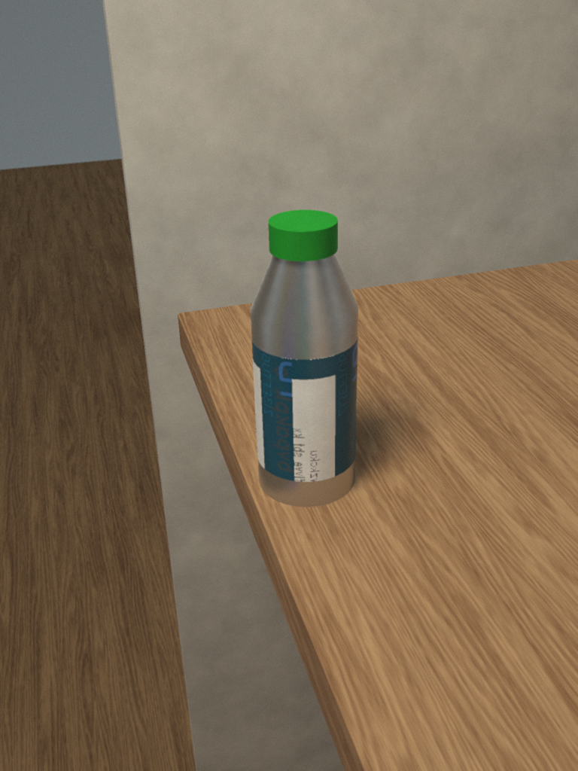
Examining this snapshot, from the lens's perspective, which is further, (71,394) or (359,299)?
(71,394)

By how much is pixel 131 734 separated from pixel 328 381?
1.16 metres

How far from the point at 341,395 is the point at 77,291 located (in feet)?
8.94

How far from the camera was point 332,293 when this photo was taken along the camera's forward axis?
35.7 centimetres

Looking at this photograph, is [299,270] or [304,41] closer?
[299,270]

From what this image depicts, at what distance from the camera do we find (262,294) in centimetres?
36.4

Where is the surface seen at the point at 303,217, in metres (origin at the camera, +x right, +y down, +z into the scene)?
(0.006, -0.073, 0.359)

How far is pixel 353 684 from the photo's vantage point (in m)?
0.31

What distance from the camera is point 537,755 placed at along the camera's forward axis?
27.9 centimetres

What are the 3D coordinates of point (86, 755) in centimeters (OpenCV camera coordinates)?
(-32.1, 58.5, 130.8)

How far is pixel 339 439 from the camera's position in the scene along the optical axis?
388mm

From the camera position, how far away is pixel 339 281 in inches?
14.20

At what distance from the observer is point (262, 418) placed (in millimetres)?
389

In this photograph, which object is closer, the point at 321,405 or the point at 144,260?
the point at 321,405

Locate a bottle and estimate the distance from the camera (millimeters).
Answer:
(305,364), 362 millimeters

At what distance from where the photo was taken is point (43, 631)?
5.053 feet

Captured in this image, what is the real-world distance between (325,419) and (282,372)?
0.03 metres

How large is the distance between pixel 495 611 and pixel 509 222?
62.4 cm
